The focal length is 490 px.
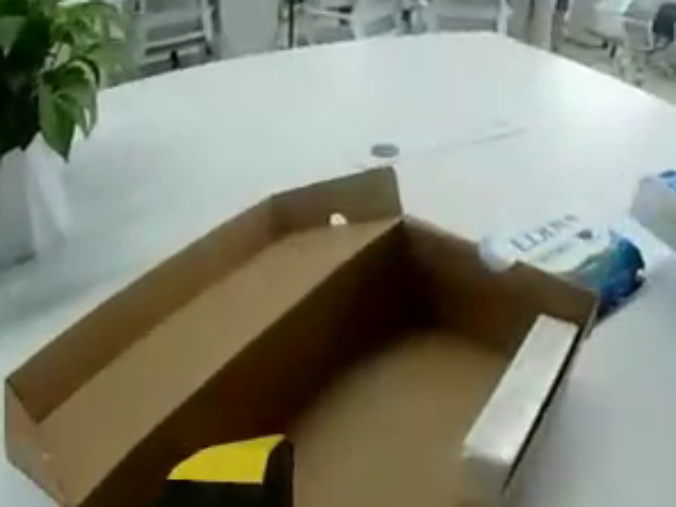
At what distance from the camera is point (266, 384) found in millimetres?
283

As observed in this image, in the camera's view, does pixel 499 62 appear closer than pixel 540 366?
No

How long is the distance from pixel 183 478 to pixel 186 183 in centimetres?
52.9

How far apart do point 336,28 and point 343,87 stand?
302.7 cm

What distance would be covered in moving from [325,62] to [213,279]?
70.8 cm

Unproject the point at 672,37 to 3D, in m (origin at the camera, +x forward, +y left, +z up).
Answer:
(3.348, -2.928, 2.055)

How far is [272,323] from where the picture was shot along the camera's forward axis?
27.5 cm

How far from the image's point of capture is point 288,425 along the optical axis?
312 mm

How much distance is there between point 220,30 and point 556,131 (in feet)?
9.155

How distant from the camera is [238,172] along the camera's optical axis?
59.8cm

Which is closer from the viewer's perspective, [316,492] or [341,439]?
[316,492]

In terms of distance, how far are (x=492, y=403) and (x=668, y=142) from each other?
2.235 ft

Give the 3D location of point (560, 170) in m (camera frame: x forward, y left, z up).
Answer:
(0.583, -0.289, 0.112)

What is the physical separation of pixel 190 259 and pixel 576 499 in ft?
1.109

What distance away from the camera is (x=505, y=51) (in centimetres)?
108.9

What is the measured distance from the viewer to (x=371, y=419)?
313mm

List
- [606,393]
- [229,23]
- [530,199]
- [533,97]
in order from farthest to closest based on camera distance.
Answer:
[229,23] > [533,97] > [530,199] > [606,393]

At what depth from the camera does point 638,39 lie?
3.422 m

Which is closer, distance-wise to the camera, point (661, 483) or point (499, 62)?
point (661, 483)

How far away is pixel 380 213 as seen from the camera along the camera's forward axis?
14.62 inches

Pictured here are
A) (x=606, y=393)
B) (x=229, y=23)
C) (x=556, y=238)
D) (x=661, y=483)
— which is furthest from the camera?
(x=229, y=23)

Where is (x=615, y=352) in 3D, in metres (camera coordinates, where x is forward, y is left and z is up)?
(0.338, -0.219, -0.083)

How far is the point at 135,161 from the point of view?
0.645m
